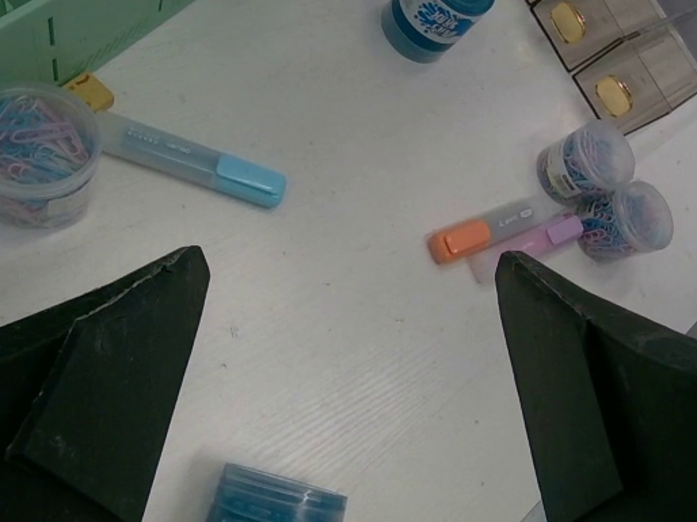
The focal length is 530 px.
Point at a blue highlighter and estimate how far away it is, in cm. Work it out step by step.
Pixel: (132, 141)
Opposite edges: (181, 178), (194, 142)
Apparent span = √((194 - 181)² + (178 - 142)²) = 38 px
True span ≈ 2.3 cm
Depth = focal length × true span / apparent span = 530 × 2.3 / 38 = 32.1 cm
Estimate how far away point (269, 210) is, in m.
0.344
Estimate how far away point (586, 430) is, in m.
0.089
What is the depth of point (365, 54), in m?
0.423
